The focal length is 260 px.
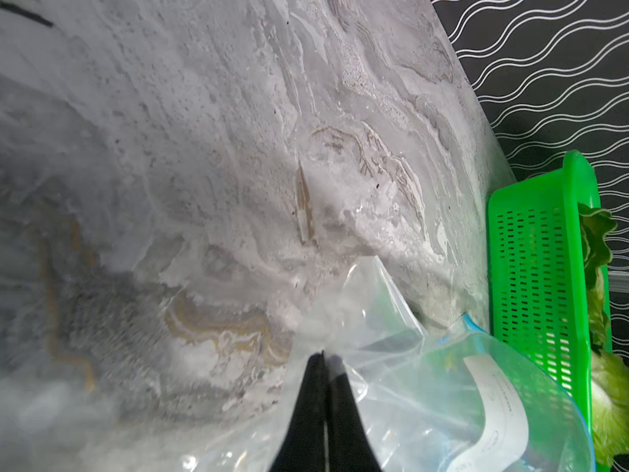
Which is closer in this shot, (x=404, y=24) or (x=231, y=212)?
(x=231, y=212)

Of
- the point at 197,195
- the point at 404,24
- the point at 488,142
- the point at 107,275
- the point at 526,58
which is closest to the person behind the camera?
the point at 107,275

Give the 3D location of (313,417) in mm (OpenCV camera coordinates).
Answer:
(0, 43, 69)

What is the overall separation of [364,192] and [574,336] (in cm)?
28.9

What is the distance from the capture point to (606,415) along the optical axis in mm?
311

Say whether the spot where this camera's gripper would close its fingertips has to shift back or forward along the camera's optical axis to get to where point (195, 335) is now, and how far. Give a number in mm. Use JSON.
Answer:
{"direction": "forward", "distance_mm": 39}

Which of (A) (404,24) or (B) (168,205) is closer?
(B) (168,205)

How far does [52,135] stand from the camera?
10.7cm

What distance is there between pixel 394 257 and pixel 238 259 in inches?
5.58

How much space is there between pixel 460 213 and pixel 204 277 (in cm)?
30.0

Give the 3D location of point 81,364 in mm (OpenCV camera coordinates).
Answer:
(-91, 47, 112)

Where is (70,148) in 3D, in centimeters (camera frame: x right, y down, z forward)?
(-9.7, -3.3, 11.0)

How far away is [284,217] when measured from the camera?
167mm

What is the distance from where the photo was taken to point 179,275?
0.433ft

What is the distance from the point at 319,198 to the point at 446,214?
0.604 ft

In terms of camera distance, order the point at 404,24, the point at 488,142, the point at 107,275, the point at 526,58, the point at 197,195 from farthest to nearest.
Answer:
the point at 488,142, the point at 526,58, the point at 404,24, the point at 197,195, the point at 107,275

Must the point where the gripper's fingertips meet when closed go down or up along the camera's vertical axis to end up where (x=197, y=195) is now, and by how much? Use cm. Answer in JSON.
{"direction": "up", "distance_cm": 6.6}

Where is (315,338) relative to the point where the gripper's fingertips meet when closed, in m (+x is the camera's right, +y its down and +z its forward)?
(-0.005, 0.017, 0.081)

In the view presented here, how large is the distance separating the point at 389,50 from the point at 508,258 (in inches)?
11.25

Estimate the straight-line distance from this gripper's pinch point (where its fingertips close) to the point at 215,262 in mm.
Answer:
80

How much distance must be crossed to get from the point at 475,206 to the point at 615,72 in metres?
0.216

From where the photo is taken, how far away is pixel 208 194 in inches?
5.53

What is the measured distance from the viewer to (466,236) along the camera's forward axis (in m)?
0.323

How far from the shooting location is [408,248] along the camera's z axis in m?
0.248

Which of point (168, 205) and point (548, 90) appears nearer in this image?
point (168, 205)

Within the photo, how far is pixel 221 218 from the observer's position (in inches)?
5.67

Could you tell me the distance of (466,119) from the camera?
339 mm
